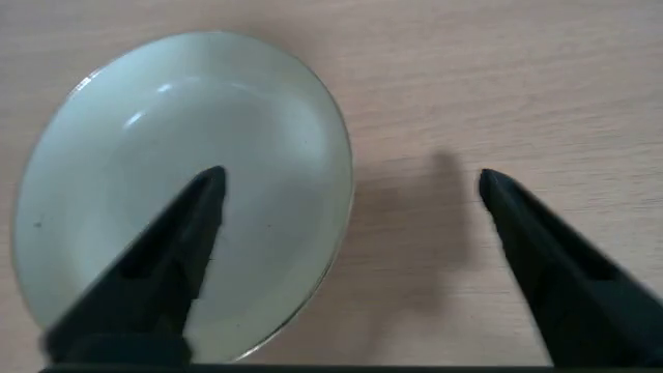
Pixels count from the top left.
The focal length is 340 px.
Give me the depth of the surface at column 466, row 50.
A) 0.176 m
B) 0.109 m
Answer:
A
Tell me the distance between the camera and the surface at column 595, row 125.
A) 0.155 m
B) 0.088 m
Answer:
A
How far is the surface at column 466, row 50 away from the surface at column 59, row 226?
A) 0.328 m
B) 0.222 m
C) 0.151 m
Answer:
B
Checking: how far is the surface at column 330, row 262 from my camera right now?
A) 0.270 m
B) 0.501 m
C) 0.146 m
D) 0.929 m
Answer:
C
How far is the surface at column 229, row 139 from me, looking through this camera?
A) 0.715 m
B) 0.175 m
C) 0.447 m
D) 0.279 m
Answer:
B
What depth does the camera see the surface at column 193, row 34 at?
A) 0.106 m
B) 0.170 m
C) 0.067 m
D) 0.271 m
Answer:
B
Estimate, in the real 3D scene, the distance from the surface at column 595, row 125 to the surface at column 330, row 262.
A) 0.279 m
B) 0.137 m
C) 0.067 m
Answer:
B
